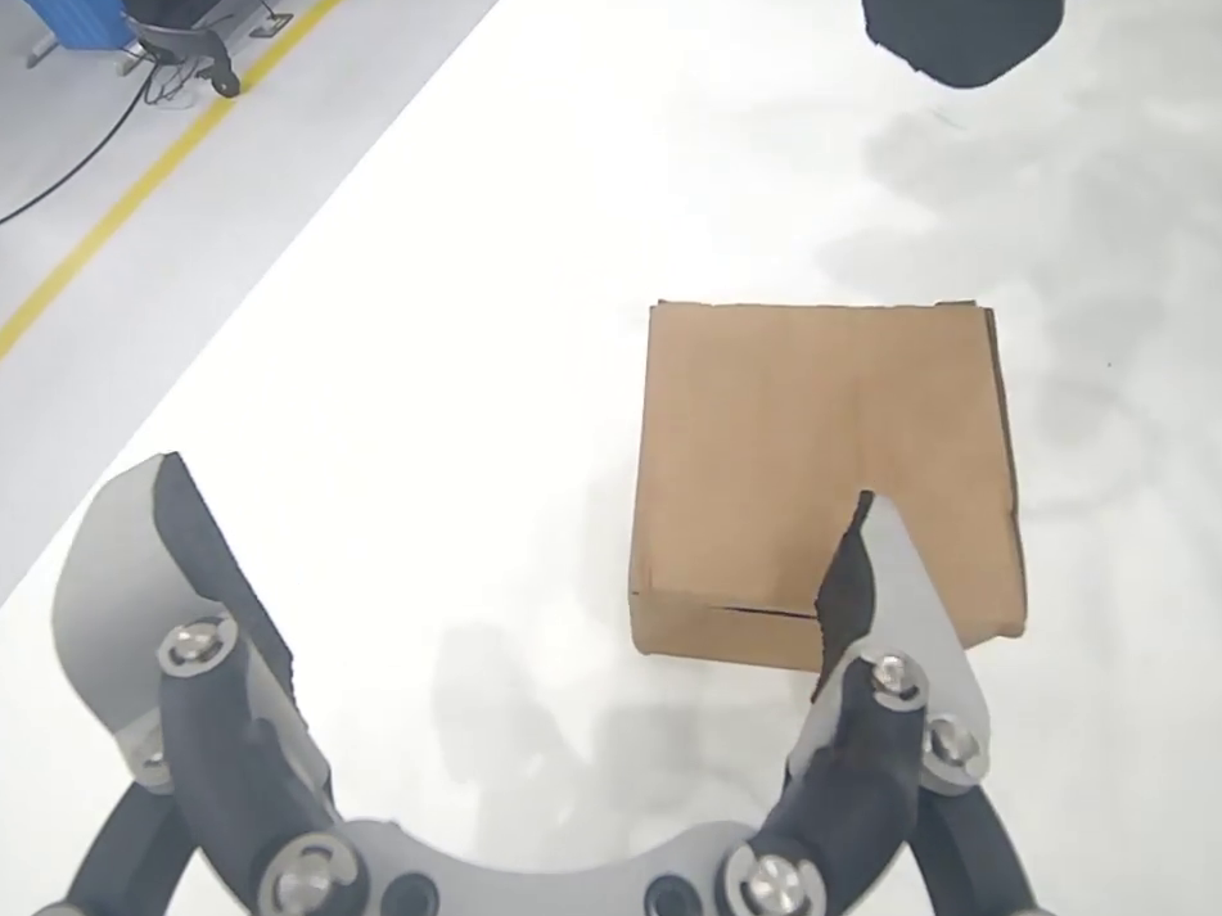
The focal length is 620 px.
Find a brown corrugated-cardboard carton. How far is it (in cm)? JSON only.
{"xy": [771, 411], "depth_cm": 14.7}
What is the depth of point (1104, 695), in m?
0.173
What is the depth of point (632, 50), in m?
0.357
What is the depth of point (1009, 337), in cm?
23.0
